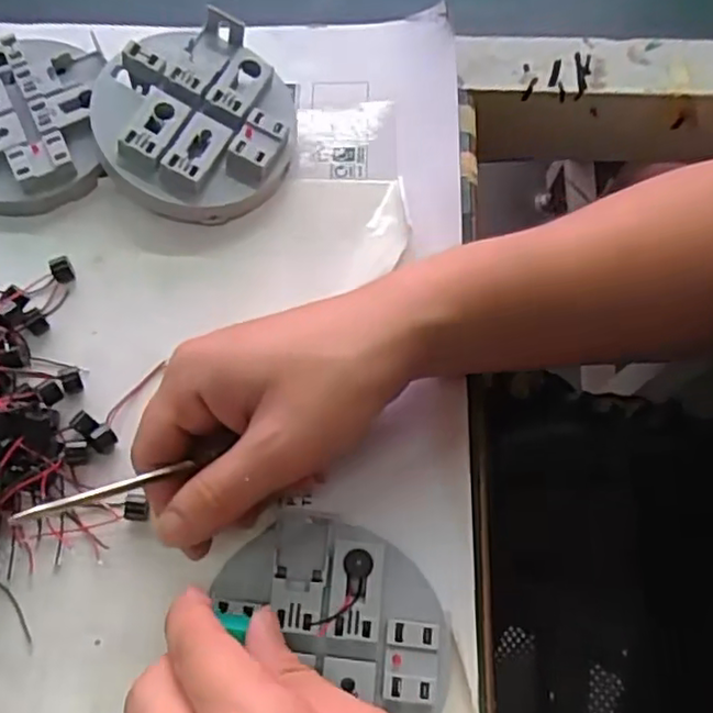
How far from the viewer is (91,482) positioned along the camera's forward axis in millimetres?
307

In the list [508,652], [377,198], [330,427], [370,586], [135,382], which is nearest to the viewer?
[330,427]

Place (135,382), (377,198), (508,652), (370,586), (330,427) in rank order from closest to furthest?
(330,427) → (370,586) → (135,382) → (377,198) → (508,652)

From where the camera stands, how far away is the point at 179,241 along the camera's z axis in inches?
13.98

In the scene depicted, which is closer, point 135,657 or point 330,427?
point 330,427

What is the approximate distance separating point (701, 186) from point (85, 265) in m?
0.303

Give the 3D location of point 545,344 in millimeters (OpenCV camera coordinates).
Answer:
(82, -5, 318)

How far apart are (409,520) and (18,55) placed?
0.319 metres

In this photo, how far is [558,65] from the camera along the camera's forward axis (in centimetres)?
41.2

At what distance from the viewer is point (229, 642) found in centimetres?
21.6

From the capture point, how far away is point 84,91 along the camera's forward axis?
36.5 centimetres

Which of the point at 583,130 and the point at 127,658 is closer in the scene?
the point at 127,658

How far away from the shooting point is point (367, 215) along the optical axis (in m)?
0.365

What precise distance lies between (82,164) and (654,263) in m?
0.278

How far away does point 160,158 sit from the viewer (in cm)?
33.7

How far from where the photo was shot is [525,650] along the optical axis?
1.314 ft

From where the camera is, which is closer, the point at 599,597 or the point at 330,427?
the point at 330,427

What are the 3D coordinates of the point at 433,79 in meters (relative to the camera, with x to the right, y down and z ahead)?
(0.041, -0.154, 0.402)

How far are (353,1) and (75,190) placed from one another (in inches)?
38.89

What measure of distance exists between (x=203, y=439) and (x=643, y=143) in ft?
1.083

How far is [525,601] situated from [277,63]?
0.340m

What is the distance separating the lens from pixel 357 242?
36.2 centimetres

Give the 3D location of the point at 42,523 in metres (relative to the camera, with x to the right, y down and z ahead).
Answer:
(-0.142, 0.076, 0.299)
